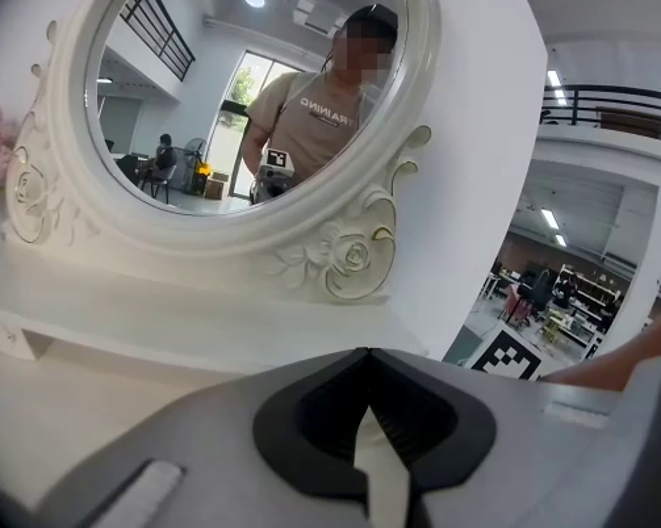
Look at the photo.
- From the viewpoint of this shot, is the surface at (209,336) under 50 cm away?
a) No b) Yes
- b
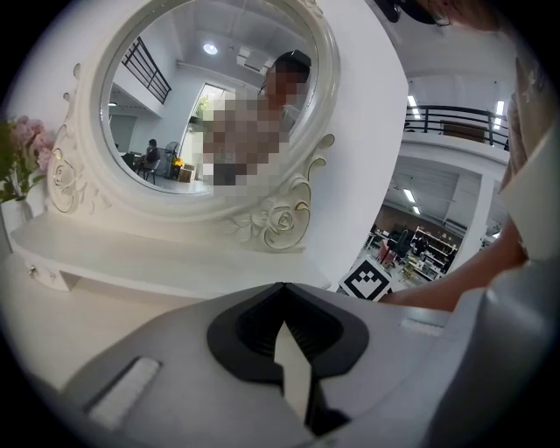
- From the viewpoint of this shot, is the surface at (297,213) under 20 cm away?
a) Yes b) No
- b
